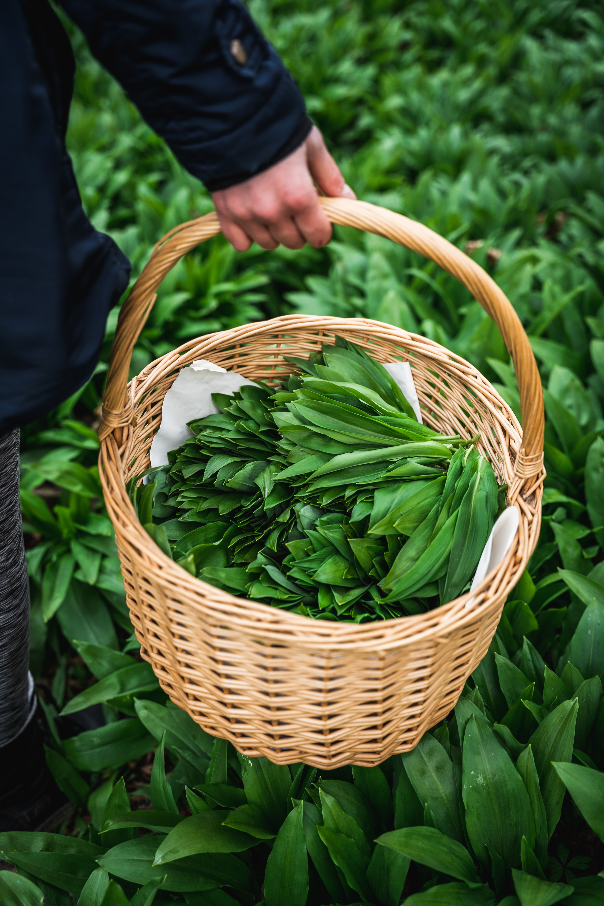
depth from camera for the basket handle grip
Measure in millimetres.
753

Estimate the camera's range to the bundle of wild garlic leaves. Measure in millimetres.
797

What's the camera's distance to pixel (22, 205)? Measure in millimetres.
605

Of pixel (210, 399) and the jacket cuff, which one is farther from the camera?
pixel (210, 399)

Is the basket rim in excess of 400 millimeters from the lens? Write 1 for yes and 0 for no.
1

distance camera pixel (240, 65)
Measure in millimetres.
641

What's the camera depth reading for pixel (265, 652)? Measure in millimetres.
628

